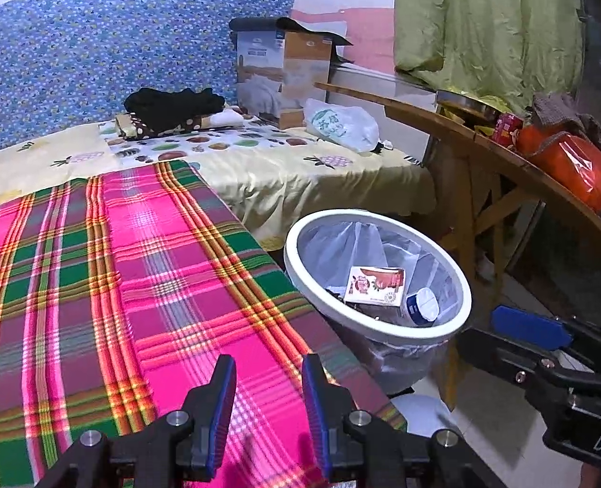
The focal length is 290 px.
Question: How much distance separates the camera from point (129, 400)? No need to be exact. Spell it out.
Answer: One hundred forty-nine millimetres.

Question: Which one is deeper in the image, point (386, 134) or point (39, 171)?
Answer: Point (386, 134).

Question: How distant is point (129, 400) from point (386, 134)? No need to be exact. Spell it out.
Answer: One thousand three hundred forty-one millimetres.

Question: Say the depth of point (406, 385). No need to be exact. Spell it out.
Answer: Two hundred eighty-eight millimetres.

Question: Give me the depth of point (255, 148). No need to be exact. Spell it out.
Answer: Nine hundred twenty-seven millimetres.

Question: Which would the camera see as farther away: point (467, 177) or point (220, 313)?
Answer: Point (467, 177).

